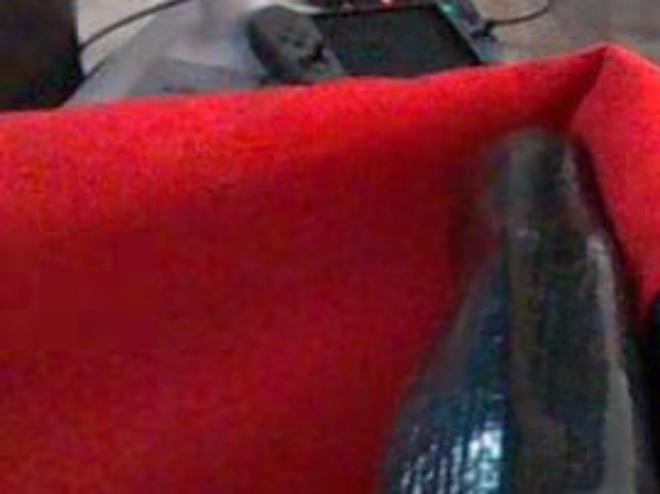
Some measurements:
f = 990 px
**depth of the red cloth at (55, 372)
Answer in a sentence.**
It's roughly 10.9cm from the lens.

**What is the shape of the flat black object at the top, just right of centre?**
roughly rectangular

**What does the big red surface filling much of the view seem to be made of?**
fabric

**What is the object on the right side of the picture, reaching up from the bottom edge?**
a dark, shiny gripper finger

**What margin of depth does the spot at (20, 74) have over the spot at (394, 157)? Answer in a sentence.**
The spot at (20, 74) sits 83.5cm further back.

